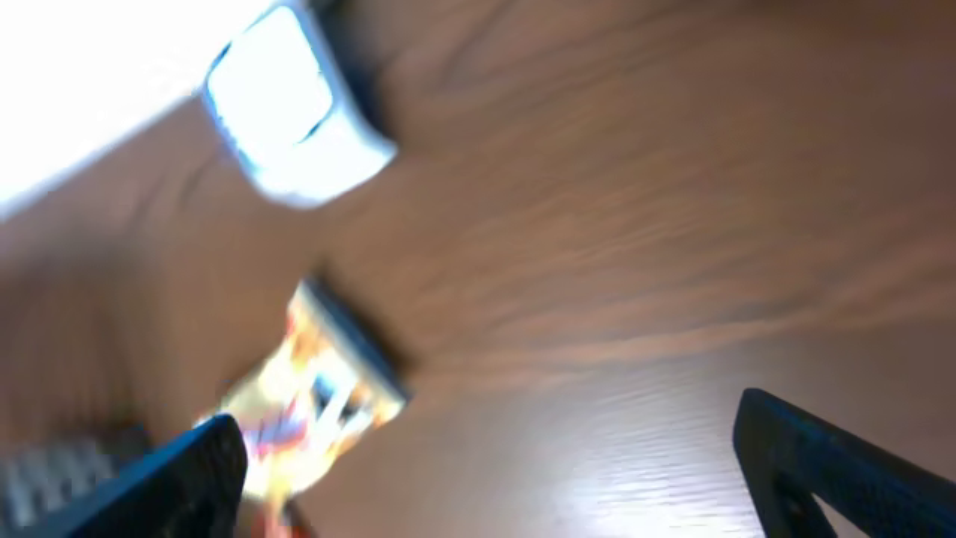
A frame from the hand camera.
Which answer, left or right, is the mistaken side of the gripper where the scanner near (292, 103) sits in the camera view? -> right
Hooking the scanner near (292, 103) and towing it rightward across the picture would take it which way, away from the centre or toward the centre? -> toward the centre
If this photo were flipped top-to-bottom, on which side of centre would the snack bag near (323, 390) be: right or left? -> left
